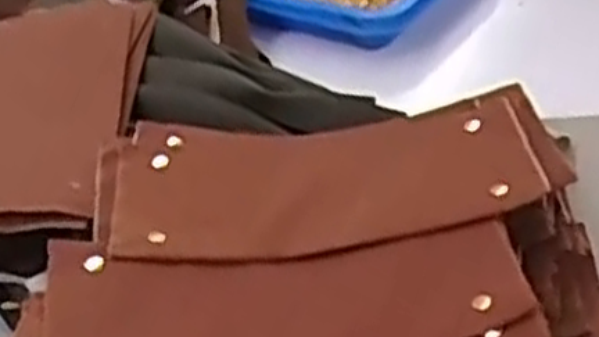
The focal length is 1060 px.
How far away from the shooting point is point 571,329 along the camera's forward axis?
59.3 centimetres

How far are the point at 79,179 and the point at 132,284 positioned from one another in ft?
0.366

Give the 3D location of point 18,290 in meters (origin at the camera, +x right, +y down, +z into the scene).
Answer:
(-0.173, 0.075, 0.655)

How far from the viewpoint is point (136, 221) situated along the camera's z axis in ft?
2.012

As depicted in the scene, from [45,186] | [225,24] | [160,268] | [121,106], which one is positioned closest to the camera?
[160,268]

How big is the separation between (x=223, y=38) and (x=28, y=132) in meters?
0.210

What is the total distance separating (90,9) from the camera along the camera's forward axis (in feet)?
2.695

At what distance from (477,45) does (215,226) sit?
48.2 cm

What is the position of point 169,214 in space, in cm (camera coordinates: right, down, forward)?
(-7.6, 2.7, 61.9)

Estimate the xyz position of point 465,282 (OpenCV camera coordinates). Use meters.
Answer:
(0.087, 0.059, 0.554)

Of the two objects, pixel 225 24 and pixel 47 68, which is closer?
pixel 47 68

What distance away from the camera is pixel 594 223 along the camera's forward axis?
65.7cm

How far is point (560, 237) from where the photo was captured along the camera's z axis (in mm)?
599

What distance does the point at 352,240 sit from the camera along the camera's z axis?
1.960 ft

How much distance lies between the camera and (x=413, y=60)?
1.017 metres

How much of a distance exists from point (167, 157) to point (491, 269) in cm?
21.6

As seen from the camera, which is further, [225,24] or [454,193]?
[225,24]

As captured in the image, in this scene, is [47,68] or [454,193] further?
[47,68]

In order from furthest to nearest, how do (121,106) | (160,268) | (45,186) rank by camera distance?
(121,106)
(45,186)
(160,268)

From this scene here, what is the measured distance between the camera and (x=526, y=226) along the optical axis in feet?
1.946

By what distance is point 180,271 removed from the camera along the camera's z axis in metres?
0.576

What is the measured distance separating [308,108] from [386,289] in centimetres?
20.2

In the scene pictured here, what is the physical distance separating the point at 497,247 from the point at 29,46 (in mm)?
375
